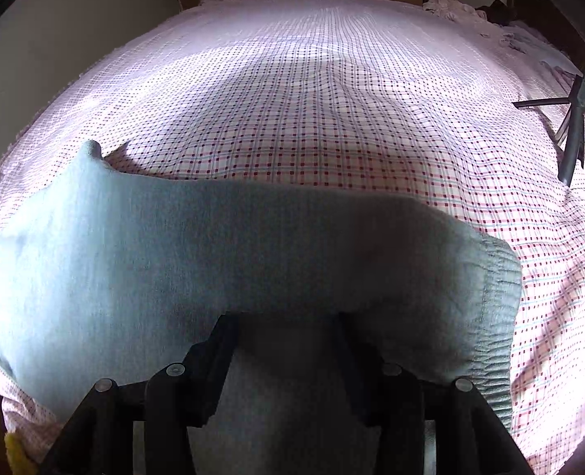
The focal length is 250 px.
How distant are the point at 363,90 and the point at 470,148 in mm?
96

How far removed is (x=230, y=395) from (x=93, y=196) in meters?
0.139

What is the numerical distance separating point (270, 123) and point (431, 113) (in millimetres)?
125

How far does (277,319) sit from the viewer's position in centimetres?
9.8

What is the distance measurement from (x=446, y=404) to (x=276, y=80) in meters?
0.243

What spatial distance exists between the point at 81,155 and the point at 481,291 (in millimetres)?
253

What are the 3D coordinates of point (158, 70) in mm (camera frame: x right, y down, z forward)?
(-181, -236, 257)

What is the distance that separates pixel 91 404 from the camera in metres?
0.045

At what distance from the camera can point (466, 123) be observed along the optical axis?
0.505 ft

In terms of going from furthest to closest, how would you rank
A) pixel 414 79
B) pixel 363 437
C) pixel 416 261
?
1. pixel 414 79
2. pixel 416 261
3. pixel 363 437

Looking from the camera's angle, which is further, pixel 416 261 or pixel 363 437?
pixel 416 261

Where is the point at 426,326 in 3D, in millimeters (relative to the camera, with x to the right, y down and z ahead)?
(56, 36, 89)

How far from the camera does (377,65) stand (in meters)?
0.206

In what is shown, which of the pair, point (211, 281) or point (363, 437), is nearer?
point (363, 437)

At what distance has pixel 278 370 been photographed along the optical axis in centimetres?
9.0

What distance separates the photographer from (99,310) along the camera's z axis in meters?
0.106

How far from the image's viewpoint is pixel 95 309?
107 mm

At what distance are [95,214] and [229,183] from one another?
0.296 ft

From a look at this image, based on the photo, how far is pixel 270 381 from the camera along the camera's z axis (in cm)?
8.8

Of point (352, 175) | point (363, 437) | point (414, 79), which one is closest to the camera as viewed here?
point (363, 437)

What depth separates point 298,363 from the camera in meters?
0.091

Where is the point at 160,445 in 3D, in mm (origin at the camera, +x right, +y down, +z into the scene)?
(-30, 47, 37)

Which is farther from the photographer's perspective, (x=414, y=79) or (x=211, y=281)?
(x=414, y=79)
